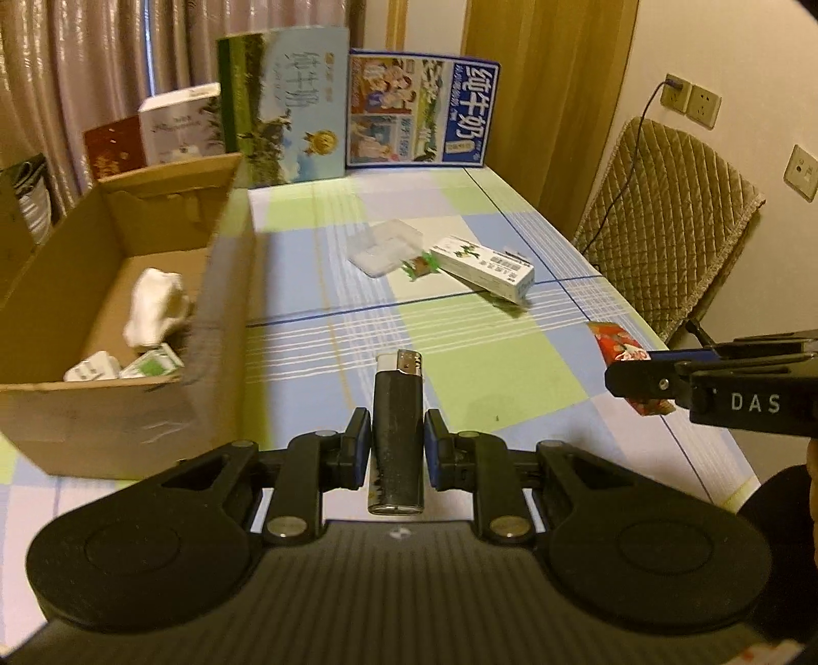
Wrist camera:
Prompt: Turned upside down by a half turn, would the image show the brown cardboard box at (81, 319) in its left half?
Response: No.

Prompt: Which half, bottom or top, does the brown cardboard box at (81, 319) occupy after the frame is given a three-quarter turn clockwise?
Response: Bottom.

